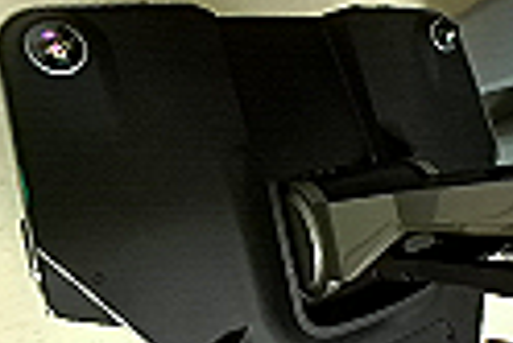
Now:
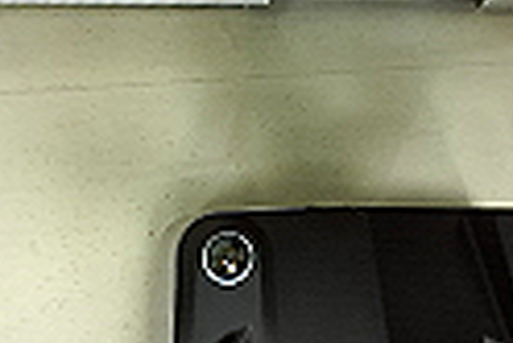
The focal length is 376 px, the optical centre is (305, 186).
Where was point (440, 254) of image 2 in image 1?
[297, 54]
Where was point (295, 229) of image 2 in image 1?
[133, 22]
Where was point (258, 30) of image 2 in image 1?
out of view
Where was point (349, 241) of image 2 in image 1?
[194, 33]
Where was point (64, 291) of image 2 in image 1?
out of view
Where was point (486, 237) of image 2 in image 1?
[338, 34]
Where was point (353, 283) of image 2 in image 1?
[203, 71]
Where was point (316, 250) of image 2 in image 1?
[159, 42]
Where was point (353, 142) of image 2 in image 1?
out of view
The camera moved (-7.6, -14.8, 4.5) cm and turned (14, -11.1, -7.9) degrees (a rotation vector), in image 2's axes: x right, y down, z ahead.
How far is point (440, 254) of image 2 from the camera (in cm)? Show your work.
In image 1: (297, 54)
Lens distortion: small
With the camera's turn undone = (297, 54) rotated by (-14, 11.1, 7.9) degrees = (381, 154)
Shift in y = 154 - 254 = -100 px
Pixels from centre = 154 - 186 = -32 px
Depth = (focal length * move down - pixels from centre * move ahead) / shift = (376 * (-14.8) - (-32) * 4.5) / (-100) = (-5564.8 - (-144)) / (-100) = -5420.8 / (-100) = 54.2 cm
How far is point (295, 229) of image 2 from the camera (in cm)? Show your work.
In image 1: (133, 22)
Lens distortion: small
With the camera's turn undone = (133, 22) rotated by (-14, 11.1, 7.9) degrees = (239, 115)
Shift in y = 115 - 229 = -114 px
Pixels from centre = 115 - 186 = -71 px
Depth = (focal length * move down - pixels from centre * move ahead) / shift = (376 * (-14.8) - (-71) * 4.5) / (-114) = (-5564.8 - (-319.5)) / (-114) = -5245.3 / (-114) = 46.0 cm
